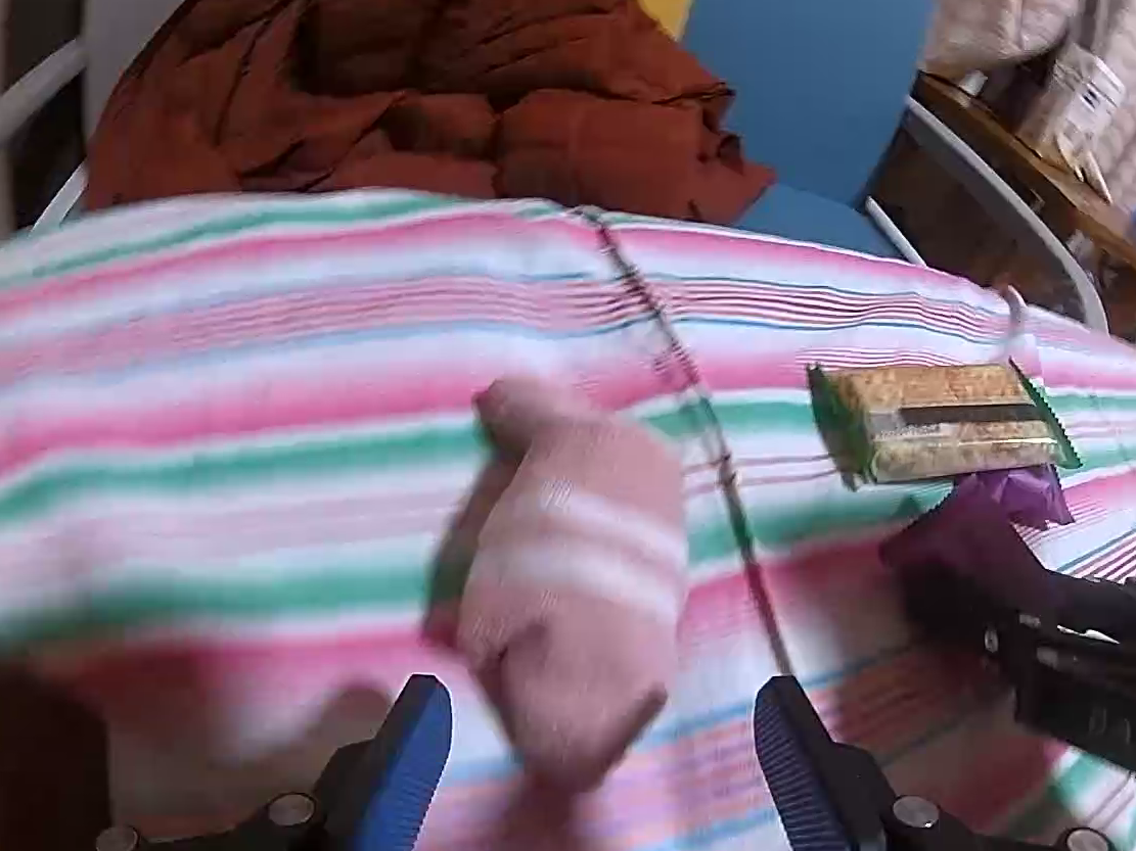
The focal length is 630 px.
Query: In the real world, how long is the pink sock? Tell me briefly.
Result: The estimated length of the pink sock is 94 mm.
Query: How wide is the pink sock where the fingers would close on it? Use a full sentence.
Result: To fit around the pink sock, the fingers should spread 51 mm.
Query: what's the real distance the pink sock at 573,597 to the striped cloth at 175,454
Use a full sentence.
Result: distance from the pink sock at 573,597 to the striped cloth at 175,454 is roughly 134 mm
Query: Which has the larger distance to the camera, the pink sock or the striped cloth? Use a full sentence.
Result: Of the pink sock and the striped cloth, the more remote from the camera is the striped cloth.
